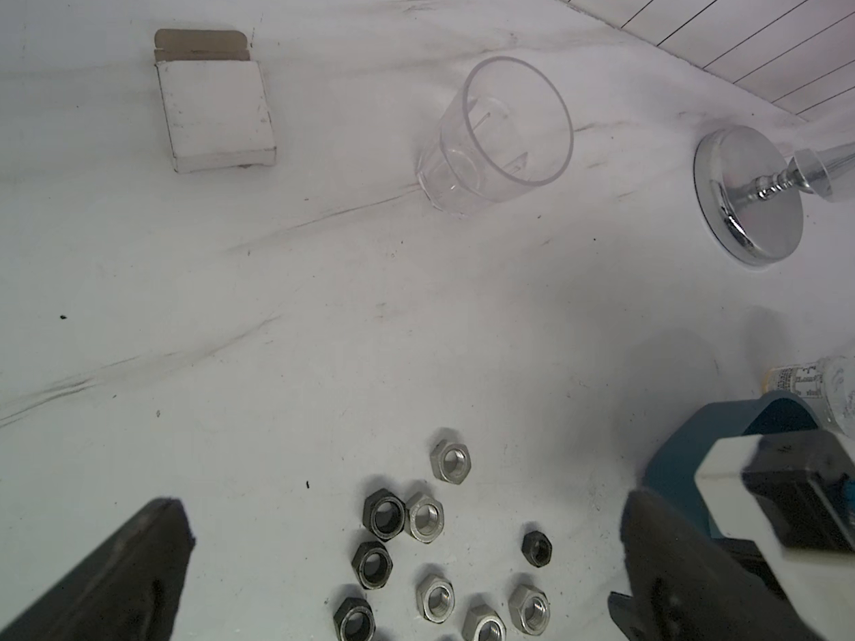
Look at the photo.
* **jaw tip to the black nut at (534, 543) distance (centimetres):** 28.0
